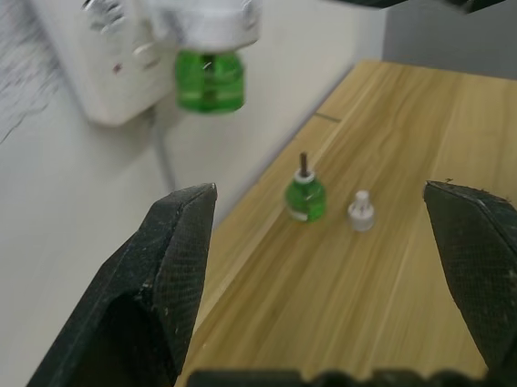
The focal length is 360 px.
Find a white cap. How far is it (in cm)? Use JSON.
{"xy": [362, 212], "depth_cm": 35.9}
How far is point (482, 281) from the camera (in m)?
0.074
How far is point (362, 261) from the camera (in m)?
0.335
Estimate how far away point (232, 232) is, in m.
0.379
